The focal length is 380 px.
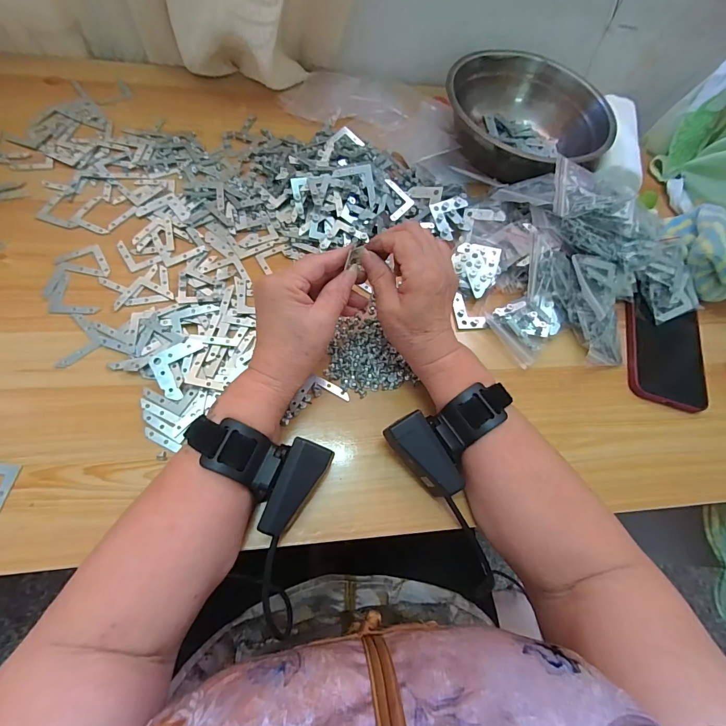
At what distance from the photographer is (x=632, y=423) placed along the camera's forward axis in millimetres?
377

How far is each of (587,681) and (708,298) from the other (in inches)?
18.03

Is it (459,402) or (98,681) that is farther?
(459,402)

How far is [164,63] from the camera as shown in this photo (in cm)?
53.3

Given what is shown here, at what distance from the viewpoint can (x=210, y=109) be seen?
0.508 m

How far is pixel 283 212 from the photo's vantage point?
0.426 m

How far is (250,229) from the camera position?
417mm

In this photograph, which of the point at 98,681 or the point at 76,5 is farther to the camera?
the point at 76,5

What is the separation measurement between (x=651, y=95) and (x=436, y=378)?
663 millimetres

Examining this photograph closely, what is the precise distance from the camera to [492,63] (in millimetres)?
514

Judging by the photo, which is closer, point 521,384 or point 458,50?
point 521,384

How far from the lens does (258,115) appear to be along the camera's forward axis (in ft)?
1.659

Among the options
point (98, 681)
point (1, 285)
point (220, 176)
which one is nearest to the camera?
point (98, 681)

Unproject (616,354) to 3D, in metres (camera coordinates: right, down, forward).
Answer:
(0.261, -0.009, 0.391)

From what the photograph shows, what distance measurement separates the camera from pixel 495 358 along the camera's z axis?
15.59 inches

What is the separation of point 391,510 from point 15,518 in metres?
0.283

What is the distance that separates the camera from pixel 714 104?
473mm

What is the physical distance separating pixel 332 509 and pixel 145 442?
0.162 metres

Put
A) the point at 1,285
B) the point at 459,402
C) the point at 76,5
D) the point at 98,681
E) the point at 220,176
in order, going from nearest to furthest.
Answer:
the point at 98,681, the point at 459,402, the point at 1,285, the point at 220,176, the point at 76,5

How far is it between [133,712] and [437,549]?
1.354ft

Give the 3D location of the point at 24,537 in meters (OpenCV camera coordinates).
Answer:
(-0.246, 0.127, 0.276)

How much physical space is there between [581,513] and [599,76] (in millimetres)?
666

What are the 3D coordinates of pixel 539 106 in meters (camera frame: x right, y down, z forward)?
(0.254, -0.369, 0.545)
